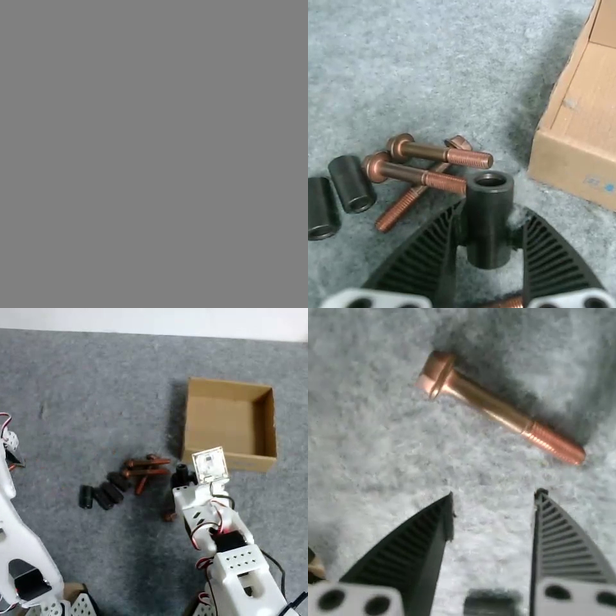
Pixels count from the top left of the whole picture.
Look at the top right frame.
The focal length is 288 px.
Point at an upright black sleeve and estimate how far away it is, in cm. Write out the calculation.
Position in the image: (489, 192)
Opposite edges: (486, 269), (490, 172)
Size in pixels = sqrt((490 - 486)^2 + (269 - 172)^2) = 97 px
Physical size ≈ 4.0 cm
Depth = focal length * physical size / size in pixels = 288 * 4.0 / 97 = 11.9 cm
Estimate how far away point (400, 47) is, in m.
0.254
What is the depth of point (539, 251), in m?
0.097
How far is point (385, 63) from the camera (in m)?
0.244
